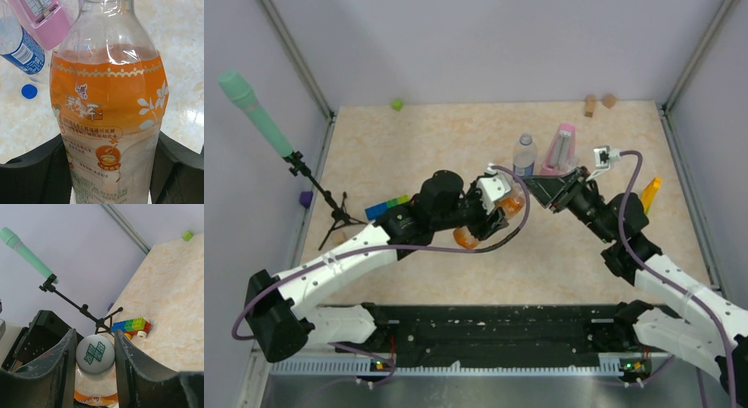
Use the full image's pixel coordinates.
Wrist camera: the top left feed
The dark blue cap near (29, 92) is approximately 3.2 cm in width.
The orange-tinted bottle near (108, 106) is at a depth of 7.3 cm.
